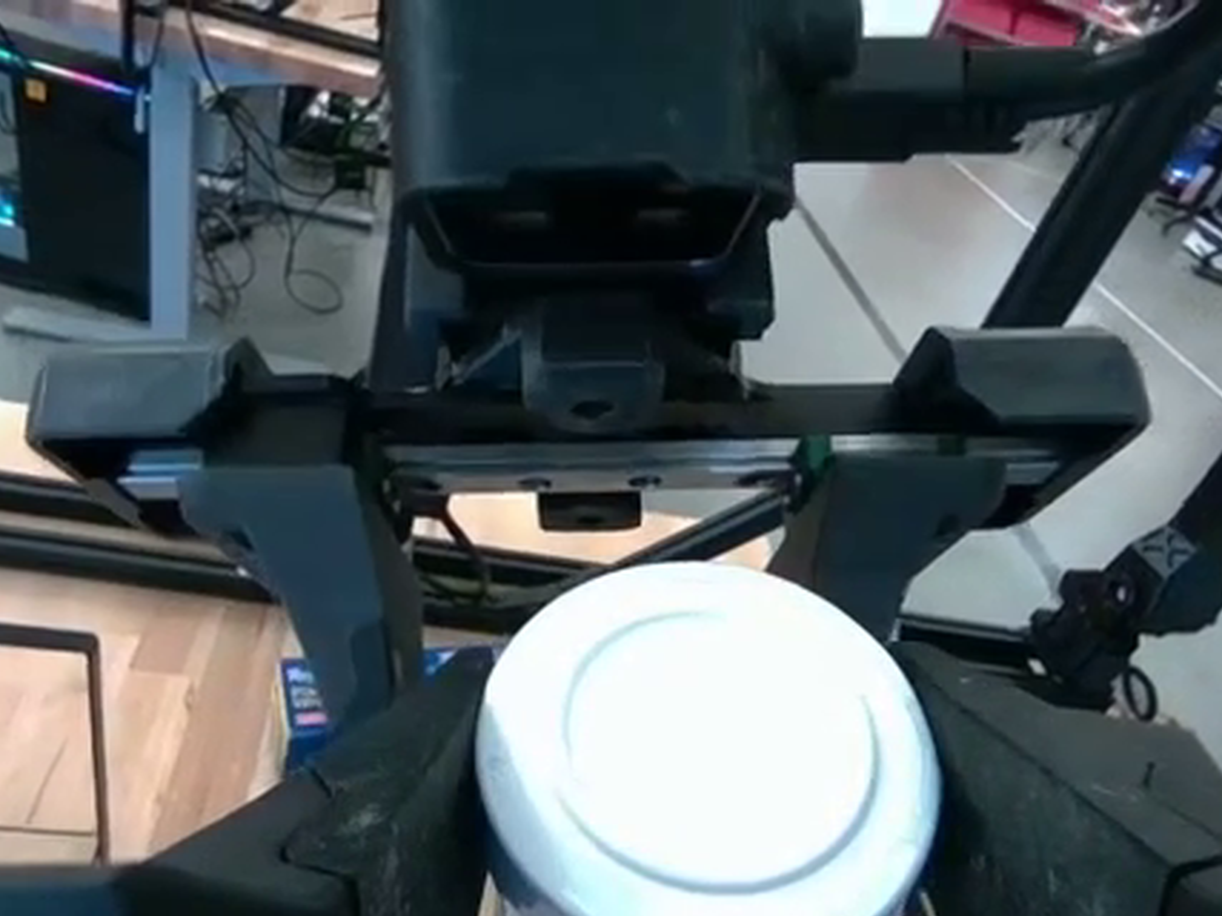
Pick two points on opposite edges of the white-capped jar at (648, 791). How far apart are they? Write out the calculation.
Actual span ≈ 4.2 cm
Edges: (482, 791), (940, 791)
Span in pixels = 940 - 482 = 458 px
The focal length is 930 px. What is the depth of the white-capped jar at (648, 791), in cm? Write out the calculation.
Distance from the camera = focal length × actual span / span in pixels = 930 × 4.2 / 458 = 8.5 cm
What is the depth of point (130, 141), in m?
2.031
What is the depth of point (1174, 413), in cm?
365.9
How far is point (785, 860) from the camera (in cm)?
8.0
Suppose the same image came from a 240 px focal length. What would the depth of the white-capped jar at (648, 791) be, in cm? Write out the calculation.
Distance from the camera = focal length × actual span / span in pixels = 240 × 4.2 / 458 = 2.2 cm
